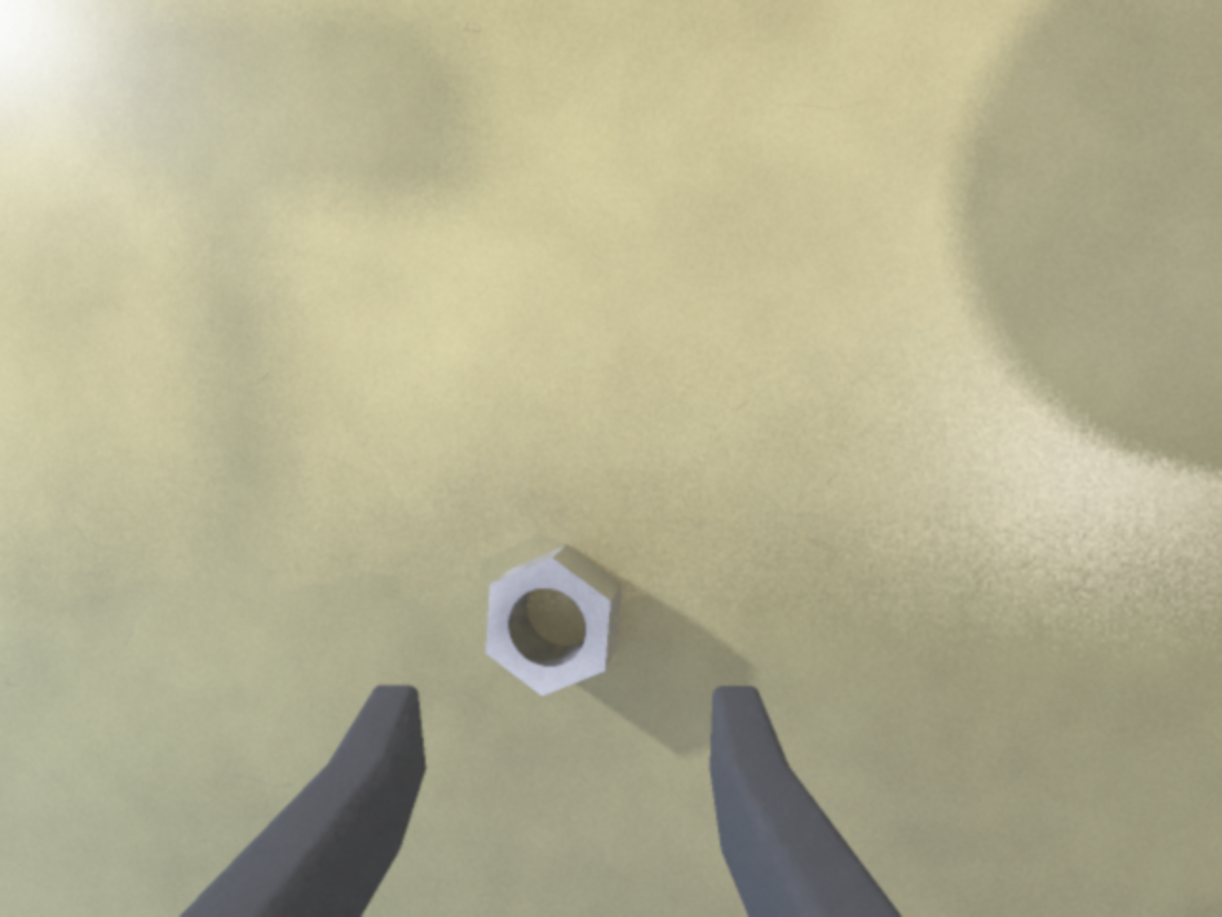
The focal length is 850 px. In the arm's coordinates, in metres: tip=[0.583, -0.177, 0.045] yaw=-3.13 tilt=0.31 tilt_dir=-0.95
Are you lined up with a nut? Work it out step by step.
Nut: at (529, 644)
Where the gripper would land: (611, 652)
Error right in the picture ≈ -0.016 m
Error up in the picture ≈ 0.003 m
Picture right, in the arm's axes = (cos(yaw), sin(yaw)) = (cos(-3.13), sin(-3.13)) = (-1.000, -0.012)
Picture up, in the arm's axes = (-sin(yaw), cos(yaw)) = (0.012, -1.000)
Move = error right · picture right + error up · picture up = -0.016 · (-1.000, -0.012) + 0.003 · (0.012, -1.000) = (0.016, -0.003) m
Target = tip + move = (0.583, -0.177) + (0.016, -0.003) = (0.599, -0.180) m
Length of the move = √(0.016² + (-0.003)²) = 0.016 m
Lined up (within 0.02 m)? 0.016 < 0.02, so yes
